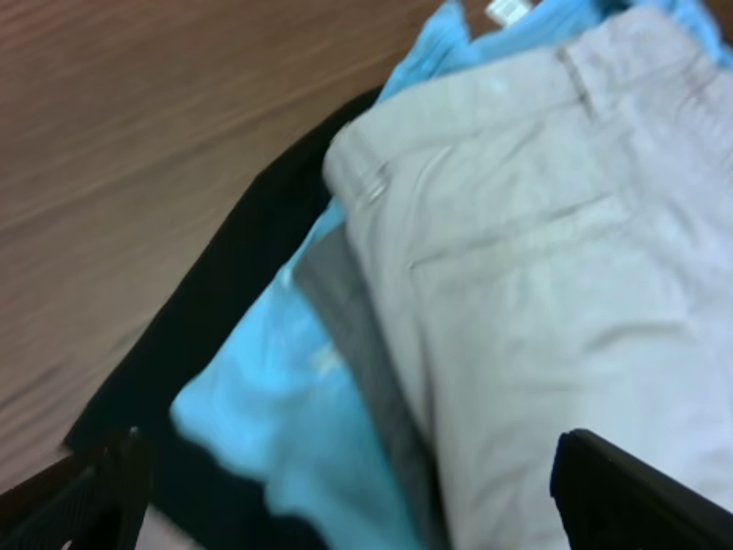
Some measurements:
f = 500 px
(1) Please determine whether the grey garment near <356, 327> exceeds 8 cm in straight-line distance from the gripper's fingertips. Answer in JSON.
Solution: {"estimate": true}
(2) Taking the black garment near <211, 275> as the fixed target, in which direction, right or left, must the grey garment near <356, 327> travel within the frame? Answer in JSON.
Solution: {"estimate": "left"}
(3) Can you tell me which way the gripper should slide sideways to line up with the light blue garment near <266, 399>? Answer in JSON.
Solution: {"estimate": "left"}
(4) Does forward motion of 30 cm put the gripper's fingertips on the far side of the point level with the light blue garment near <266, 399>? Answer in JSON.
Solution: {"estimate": true}
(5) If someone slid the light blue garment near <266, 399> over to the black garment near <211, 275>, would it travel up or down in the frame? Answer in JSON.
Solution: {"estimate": "up"}
